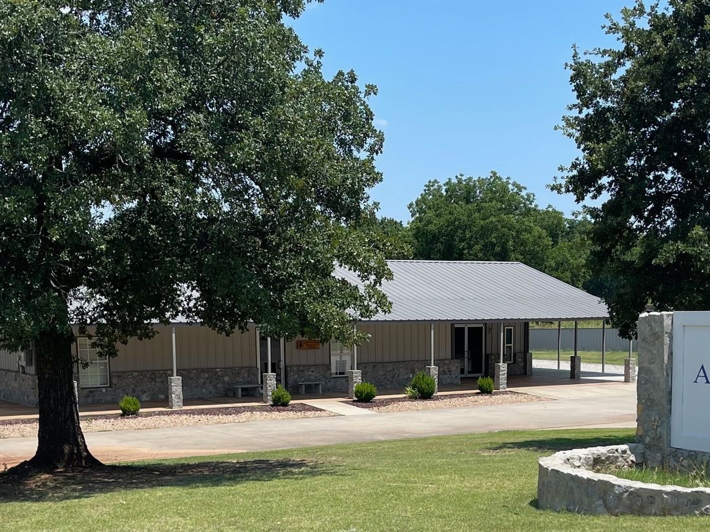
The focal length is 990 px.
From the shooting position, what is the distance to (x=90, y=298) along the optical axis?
14.5m

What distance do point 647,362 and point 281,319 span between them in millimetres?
4754

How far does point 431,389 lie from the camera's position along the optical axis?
94.0 feet

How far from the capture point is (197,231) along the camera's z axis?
43.4ft

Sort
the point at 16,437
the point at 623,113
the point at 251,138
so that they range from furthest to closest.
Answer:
the point at 16,437 > the point at 623,113 > the point at 251,138

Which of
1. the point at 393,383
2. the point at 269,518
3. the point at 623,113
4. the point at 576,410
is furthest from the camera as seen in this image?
the point at 393,383

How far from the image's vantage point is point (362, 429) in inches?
888

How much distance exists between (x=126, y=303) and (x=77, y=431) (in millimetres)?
2296

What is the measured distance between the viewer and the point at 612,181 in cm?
1803

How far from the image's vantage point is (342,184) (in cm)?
1381

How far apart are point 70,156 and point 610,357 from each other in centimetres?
4216

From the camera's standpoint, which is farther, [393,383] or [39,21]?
[393,383]

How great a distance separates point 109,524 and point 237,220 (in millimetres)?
4495

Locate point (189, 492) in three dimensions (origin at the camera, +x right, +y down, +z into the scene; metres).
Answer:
(-2.05, 2.83, 12.47)

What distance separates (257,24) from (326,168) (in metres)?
2.09

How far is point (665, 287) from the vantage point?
56.4 ft

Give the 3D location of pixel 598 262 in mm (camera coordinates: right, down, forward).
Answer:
(4694, -74, 18934)

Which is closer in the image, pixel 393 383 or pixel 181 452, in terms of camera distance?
pixel 181 452

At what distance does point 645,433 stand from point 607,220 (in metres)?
7.12

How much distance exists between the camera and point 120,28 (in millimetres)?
13506

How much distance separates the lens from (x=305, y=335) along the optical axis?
13.8 meters

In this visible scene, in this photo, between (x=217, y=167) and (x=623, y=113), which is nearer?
(x=217, y=167)

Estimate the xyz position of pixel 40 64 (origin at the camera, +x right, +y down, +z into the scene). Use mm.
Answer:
(-3592, -2315, 11572)
